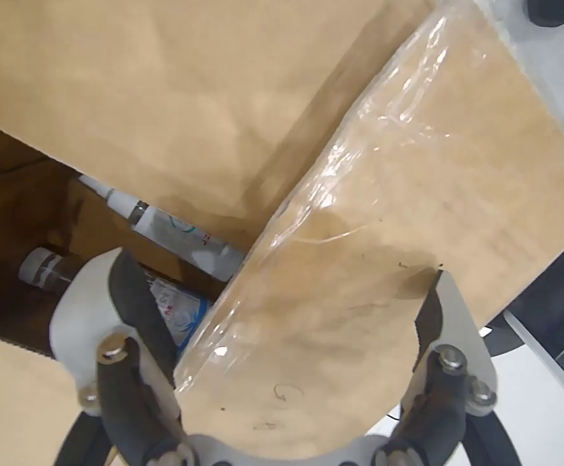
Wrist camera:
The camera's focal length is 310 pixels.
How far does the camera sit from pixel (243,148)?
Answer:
11.9 centimeters
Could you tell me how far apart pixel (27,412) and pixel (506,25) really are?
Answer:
115.3 centimeters
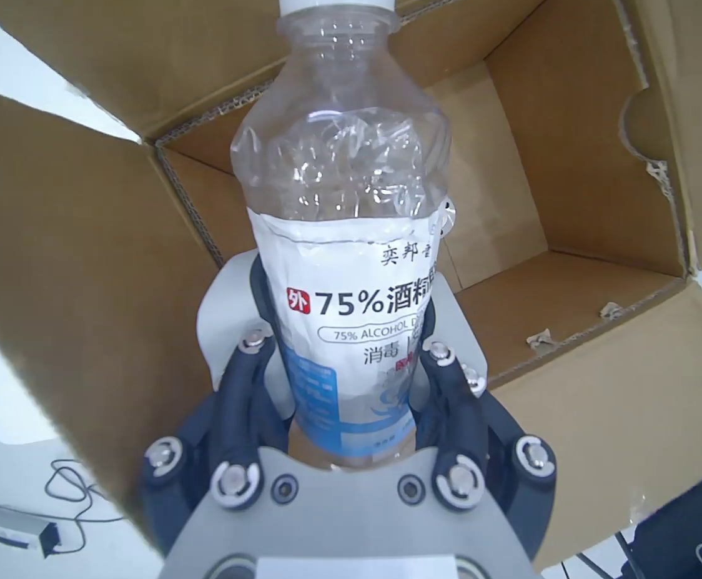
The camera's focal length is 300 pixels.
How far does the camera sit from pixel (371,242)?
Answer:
7.4 centimeters
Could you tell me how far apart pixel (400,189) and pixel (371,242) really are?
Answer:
1.4 centimeters
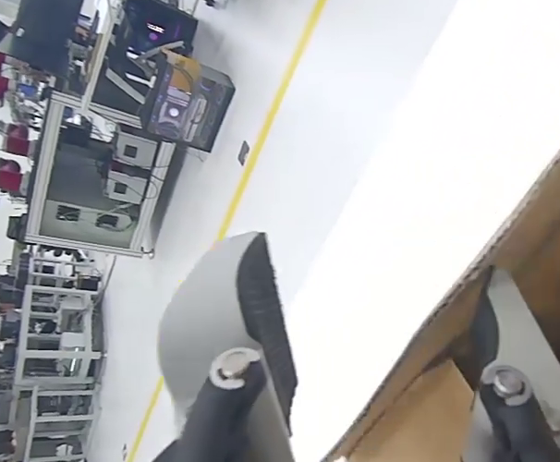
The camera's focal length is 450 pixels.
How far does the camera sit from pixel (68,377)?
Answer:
498.3 centimeters
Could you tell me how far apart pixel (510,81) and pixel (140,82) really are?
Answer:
299.7 centimeters
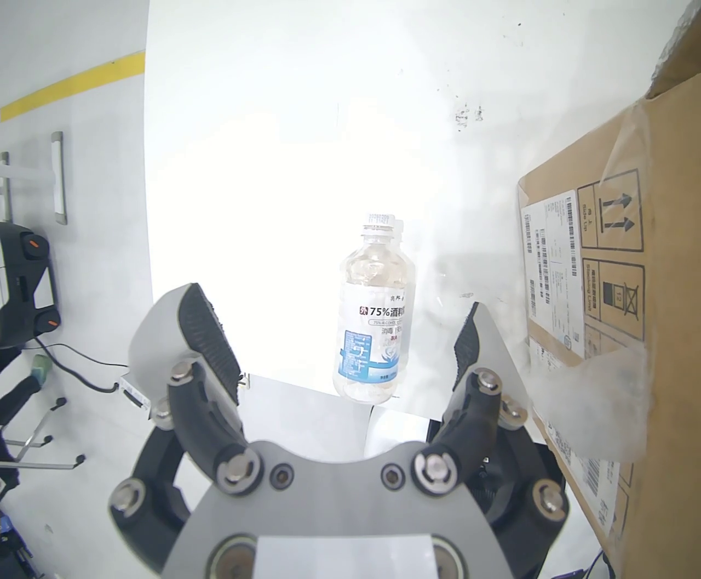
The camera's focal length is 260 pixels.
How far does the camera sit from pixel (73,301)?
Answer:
138.4 centimeters
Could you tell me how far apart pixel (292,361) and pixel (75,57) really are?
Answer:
192.6 centimeters
